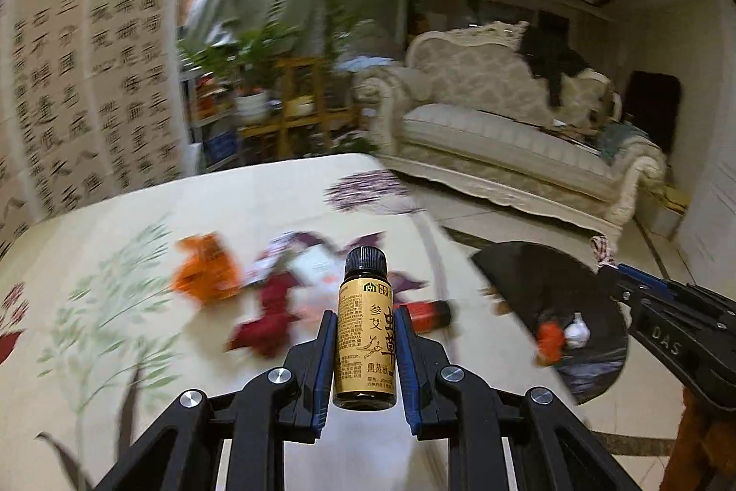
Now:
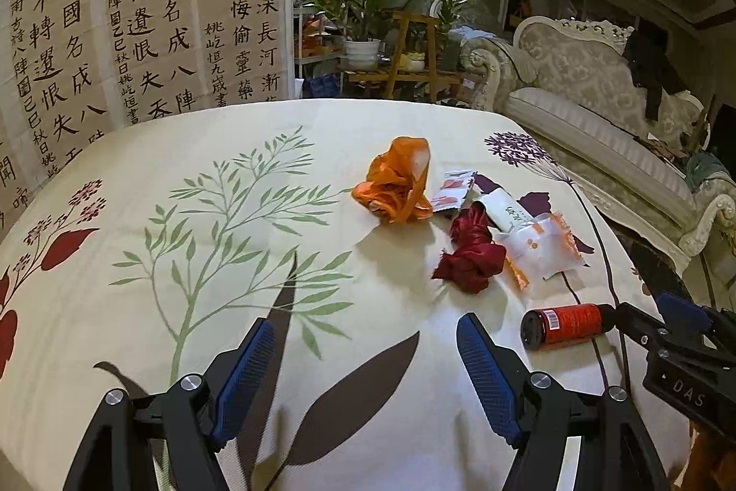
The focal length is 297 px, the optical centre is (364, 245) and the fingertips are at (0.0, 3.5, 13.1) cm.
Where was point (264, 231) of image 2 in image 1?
[126, 323]
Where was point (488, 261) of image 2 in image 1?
[267, 331]
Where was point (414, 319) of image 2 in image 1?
[221, 383]
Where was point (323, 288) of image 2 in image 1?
[160, 365]
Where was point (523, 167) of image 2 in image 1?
[361, 210]
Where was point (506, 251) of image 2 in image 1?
[300, 310]
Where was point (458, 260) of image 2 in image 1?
[247, 332]
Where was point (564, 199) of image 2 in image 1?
[403, 232]
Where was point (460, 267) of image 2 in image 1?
[250, 337]
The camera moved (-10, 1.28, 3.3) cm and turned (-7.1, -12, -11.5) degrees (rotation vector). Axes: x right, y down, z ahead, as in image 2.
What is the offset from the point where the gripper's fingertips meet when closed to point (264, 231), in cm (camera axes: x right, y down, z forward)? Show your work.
In image 1: (126, 323)
Lens distortion: too large to triangulate
Depth ≈ 20.0 cm
Right of the camera ≈ -7.0 cm
Down from the camera ≈ -1.0 cm
From the fingertips = (right, down, depth) − fingertips = (-7.0, -1.0, 20.0) − (0.0, 3.5, 13.1) = (-7.0, -4.5, 6.9) cm
Between the fingers? no
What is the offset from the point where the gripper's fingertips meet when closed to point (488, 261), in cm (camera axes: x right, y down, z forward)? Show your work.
In image 1: (267, 331)
Lens distortion: too large to triangulate
Depth ≈ 15.6 cm
Right of the camera ≈ 7.0 cm
Down from the camera ≈ 0.9 cm
From the fingertips = (right, down, depth) − fingertips = (7.0, 0.9, 15.6) − (0.0, 3.5, 13.1) = (7.0, -2.6, 2.5) cm
Between the fingers? no
